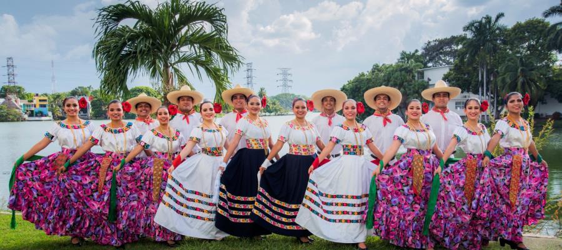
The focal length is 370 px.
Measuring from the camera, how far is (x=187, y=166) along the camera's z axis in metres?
4.55

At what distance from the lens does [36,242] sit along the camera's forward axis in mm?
5004

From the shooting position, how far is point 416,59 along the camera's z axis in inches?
1774

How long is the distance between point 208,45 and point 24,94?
85810 mm

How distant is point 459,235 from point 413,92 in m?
34.3

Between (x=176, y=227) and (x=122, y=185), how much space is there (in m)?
0.85

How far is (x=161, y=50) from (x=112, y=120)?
3.79m

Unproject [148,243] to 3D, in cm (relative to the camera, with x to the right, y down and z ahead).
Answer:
(-168, 150, 475)

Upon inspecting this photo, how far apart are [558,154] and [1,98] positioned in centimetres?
8354

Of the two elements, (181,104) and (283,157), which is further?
(181,104)

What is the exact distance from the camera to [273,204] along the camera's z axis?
448 centimetres

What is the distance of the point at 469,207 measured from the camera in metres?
4.21

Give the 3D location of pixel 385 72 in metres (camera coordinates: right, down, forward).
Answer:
(11.13, -5.55, 39.84)

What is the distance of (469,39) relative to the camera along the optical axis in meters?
36.8

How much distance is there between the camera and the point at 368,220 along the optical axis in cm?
413

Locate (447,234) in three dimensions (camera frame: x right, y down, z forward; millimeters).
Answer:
(1894, 1247, 4262)

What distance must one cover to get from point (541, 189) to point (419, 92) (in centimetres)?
3287

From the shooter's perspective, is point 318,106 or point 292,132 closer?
point 292,132

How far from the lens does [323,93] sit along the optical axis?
5.19 metres

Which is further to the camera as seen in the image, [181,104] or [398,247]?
[181,104]

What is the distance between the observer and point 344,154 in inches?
172
